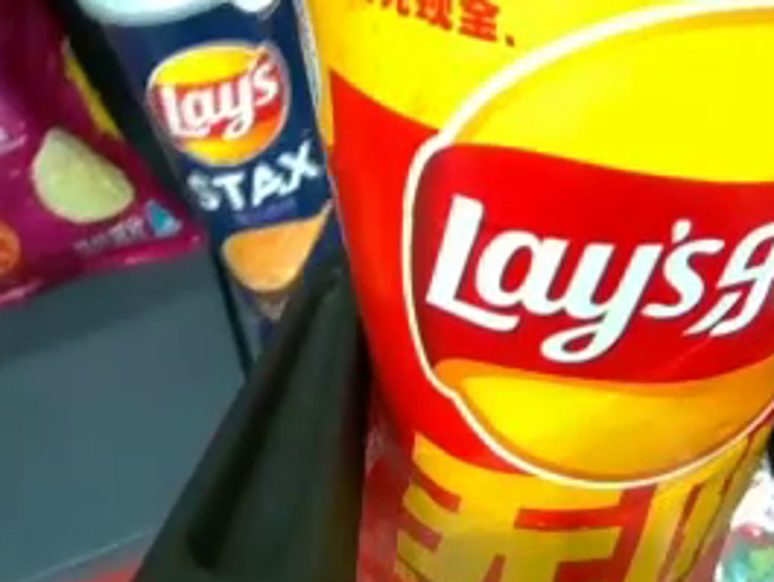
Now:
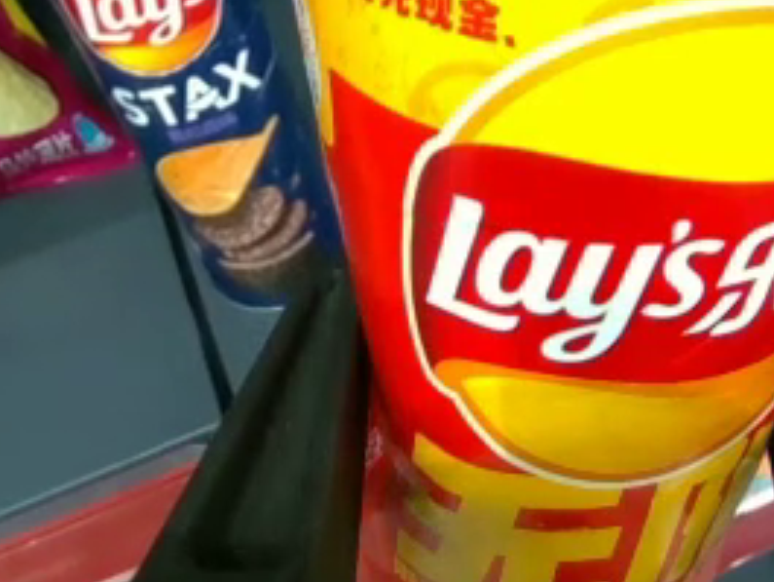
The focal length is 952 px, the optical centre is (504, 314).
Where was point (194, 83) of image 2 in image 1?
[260, 171]
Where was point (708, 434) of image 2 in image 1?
on the gripper
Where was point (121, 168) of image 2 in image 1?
[186, 250]
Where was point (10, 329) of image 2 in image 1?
[82, 395]
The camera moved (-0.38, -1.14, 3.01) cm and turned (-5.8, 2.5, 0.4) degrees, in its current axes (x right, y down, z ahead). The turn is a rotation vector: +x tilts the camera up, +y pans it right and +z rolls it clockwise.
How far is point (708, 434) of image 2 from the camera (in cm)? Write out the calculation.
In image 1: it moves with the camera, so can't triangulate
Depth by eye ≈ 8.8 cm
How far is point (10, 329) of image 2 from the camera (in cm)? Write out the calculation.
In image 1: (82, 395)
Lens distortion: too large to triangulate
Depth by eye ≈ 40.6 cm
